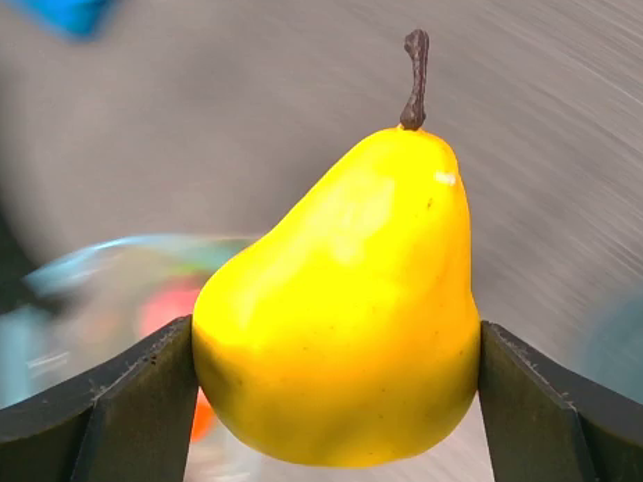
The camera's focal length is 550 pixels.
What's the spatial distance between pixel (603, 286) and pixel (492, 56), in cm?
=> 21.8 centimeters
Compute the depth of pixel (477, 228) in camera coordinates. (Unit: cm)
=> 45.3 centimeters
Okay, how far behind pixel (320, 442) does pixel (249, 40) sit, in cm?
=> 42.5 centimeters
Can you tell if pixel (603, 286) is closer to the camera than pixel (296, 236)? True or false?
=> false
